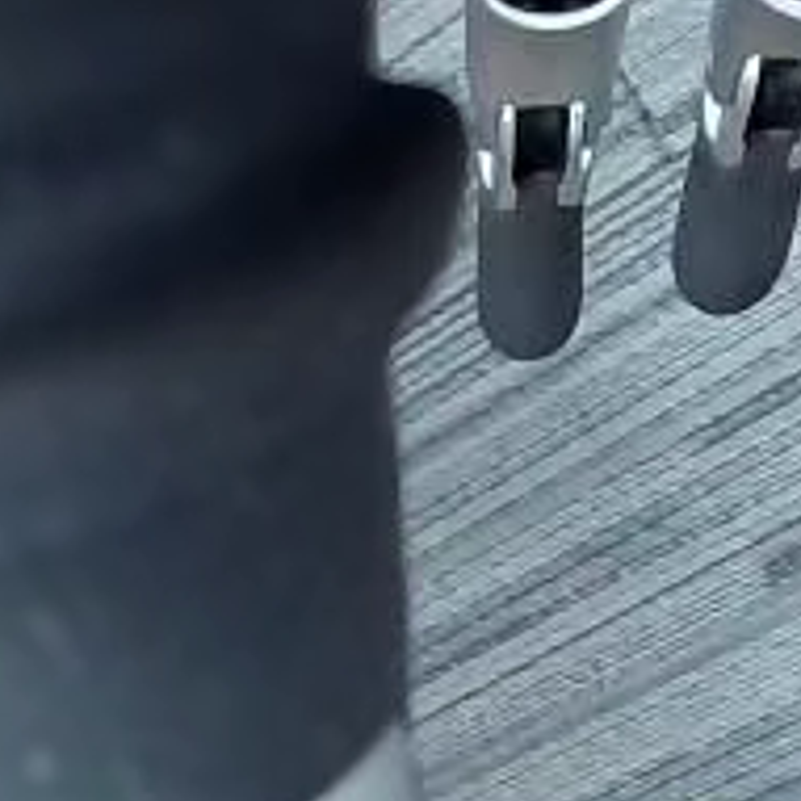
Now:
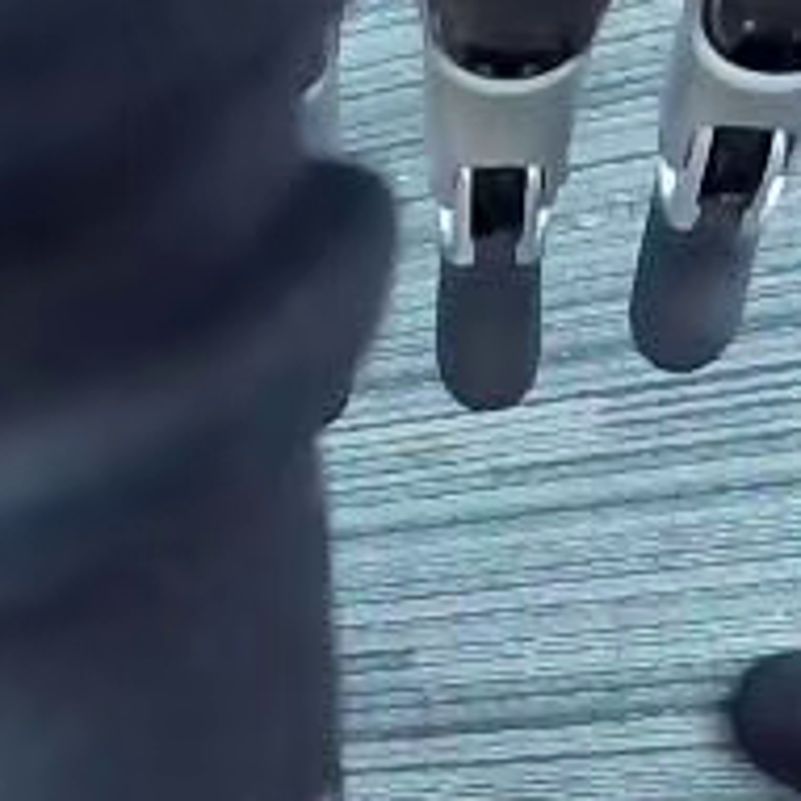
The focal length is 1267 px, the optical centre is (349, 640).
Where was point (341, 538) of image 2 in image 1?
hidden
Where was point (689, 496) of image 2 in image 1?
hidden
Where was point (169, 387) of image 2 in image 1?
on the gripper
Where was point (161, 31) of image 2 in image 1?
on the gripper
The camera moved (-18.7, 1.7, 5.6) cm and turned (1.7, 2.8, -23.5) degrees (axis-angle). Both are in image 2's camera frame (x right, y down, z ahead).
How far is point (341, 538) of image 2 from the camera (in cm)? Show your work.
In image 1: hidden, so can't triangulate
Depth by eye ≈ 64.1 cm
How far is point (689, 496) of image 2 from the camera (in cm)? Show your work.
In image 1: hidden, so can't triangulate
Depth by eye ≈ 59.5 cm
